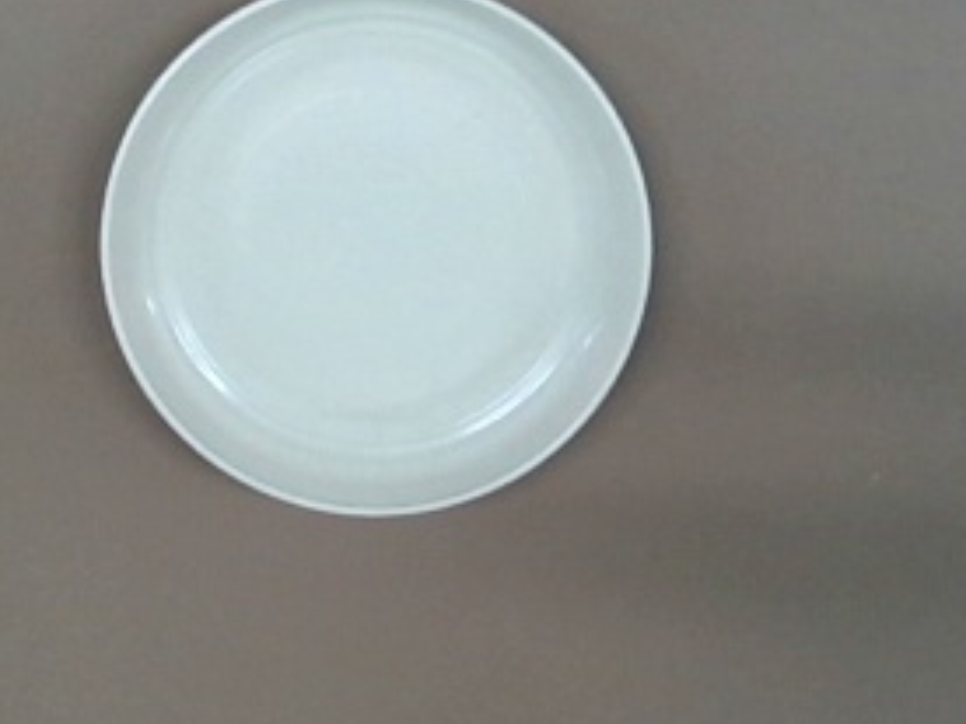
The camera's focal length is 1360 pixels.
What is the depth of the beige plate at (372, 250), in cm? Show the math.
Real span ~ 19.9 cm
Edge pixels: (99, 246), (652, 246)
Apparent span = 652 - 99 = 553 px
Distance from the camera = focal length * real span / apparent span = 1360 * 19.9 / 553 = 48.9 cm
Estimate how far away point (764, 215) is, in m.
0.505
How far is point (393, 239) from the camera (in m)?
0.507
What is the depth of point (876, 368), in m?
0.517
